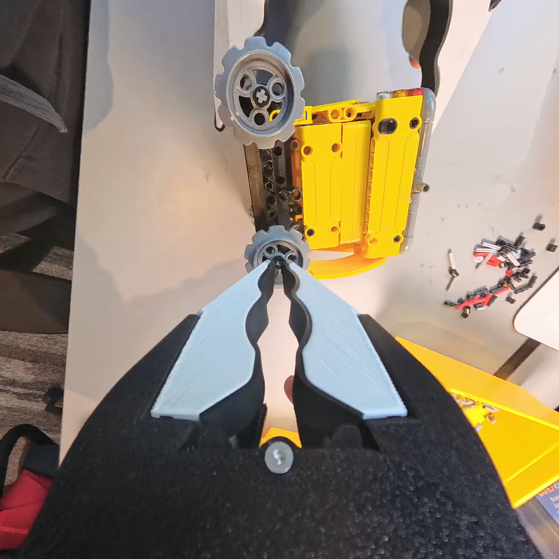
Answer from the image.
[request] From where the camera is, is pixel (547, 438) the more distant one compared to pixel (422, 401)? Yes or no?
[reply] Yes.
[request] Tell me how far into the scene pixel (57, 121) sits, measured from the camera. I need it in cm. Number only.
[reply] 19.0
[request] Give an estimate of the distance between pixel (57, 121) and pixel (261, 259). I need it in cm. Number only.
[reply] 18.0
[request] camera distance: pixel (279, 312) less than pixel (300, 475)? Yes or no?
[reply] No.
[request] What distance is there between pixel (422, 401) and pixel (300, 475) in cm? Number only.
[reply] 3.7
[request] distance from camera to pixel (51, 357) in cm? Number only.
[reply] 113.3
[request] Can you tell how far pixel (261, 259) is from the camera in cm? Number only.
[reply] 15.3
